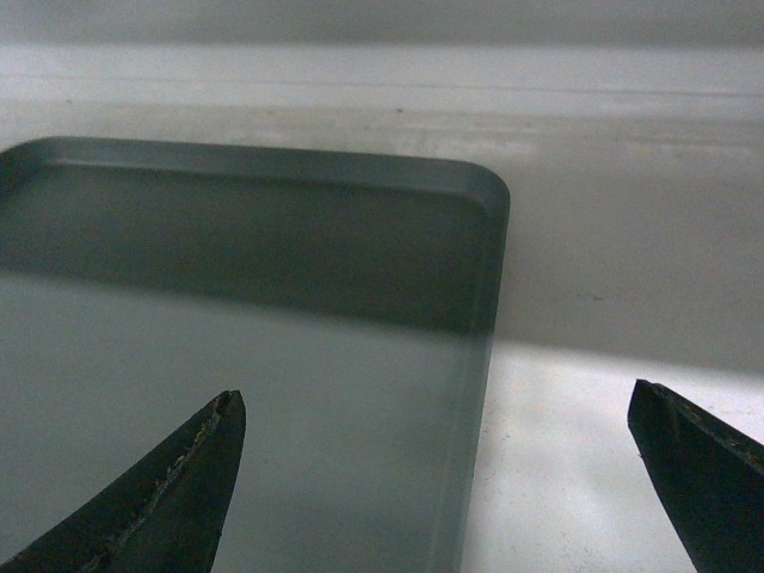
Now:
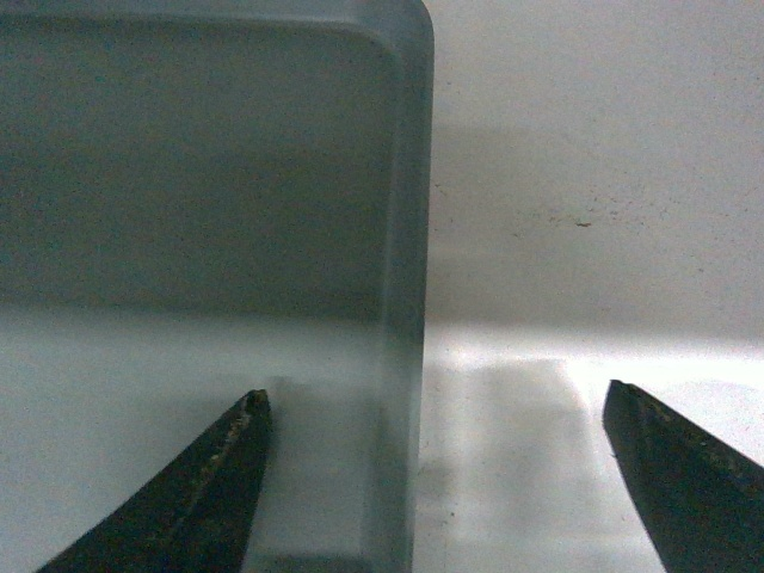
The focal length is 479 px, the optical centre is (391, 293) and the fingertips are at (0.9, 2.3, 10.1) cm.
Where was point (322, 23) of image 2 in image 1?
[445, 191]
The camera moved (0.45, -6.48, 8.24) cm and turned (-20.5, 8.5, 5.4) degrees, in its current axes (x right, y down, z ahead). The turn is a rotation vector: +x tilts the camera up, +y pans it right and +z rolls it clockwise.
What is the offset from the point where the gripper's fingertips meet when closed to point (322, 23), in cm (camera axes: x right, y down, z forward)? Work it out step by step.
Match in image 1: (445, 191)
Lens distortion: small
Without the rotation = (445, 191) rotated by (20.5, -8.5, -5.4) degrees = (356, -14)
Disparity in y = -14 - 23 = -37 px
Pixels from centre = -14 - 293 = -307 px
Depth = (focal length * move down - pixels from centre * move ahead) / disparity = (479 * (-6.48) - (-307) * 8.24) / (-37) = (-3103.92 - (-2529.68)) / (-37) = -574.24 / (-37) = 15.5 cm
Right of the camera = (x - centre x) * depth / focal length = (322 - 391) * 15.5 / 479 = -2.2 cm
Down from the camera = (y - centre y) * depth / focal length = (23 - 293) * 15.5 / 479 = -8.7 cm
From the fingertips = (right, down, depth) - fingertips = (-2.2, -8.7, 15.5) - (0.9, 2.3, 10.1) = (-3.1, -11.0, 5.4) cm
Between the fingers? no
